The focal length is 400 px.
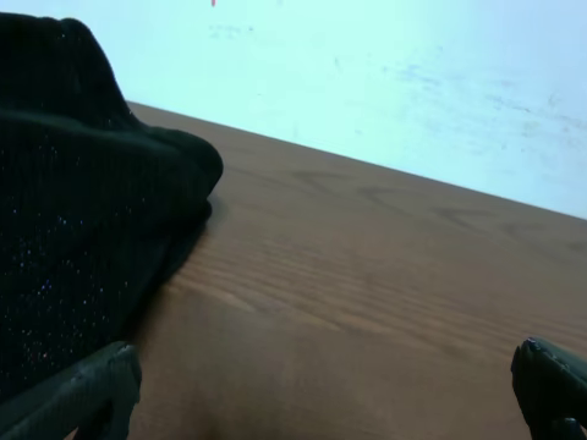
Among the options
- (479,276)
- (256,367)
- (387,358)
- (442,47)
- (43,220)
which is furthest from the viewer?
(442,47)

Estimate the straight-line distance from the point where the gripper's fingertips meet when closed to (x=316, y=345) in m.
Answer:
0.222

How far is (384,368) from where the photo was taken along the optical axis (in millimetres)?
299

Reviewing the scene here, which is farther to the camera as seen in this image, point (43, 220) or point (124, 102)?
point (124, 102)

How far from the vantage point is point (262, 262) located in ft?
1.230

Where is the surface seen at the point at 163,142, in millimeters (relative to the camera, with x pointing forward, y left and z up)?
(321, 101, 61)

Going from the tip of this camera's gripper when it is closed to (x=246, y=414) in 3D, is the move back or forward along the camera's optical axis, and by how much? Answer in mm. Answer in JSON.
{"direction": "forward", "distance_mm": 157}

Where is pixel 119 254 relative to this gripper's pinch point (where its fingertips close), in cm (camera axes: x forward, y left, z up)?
(14.7, 10.9, 1.3)

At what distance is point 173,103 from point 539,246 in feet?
1.845

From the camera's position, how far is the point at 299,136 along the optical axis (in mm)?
608

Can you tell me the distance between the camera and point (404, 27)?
512mm

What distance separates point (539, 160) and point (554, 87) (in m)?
0.108

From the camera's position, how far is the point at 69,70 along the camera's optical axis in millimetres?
318

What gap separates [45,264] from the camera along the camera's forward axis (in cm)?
20.6

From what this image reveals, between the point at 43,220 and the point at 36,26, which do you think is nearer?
the point at 43,220

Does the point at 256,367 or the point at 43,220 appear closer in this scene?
the point at 43,220

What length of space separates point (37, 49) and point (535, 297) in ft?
1.655

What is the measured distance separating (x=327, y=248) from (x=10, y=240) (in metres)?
0.272

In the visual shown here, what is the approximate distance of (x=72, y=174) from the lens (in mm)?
234

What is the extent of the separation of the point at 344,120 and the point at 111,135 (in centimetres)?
36.8

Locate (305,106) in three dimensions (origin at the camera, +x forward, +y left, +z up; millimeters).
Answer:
(584, -18, 166)

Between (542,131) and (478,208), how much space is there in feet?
0.481

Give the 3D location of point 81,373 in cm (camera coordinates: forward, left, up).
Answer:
(7.7, 3.9, -2.9)

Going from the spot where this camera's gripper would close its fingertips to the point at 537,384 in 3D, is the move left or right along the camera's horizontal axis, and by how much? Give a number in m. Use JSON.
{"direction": "right", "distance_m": 0.046}

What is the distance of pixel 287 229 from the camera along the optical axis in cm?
42.8

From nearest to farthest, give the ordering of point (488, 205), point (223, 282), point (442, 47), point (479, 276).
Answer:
point (223, 282) → point (479, 276) → point (442, 47) → point (488, 205)

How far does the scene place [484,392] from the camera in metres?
0.295
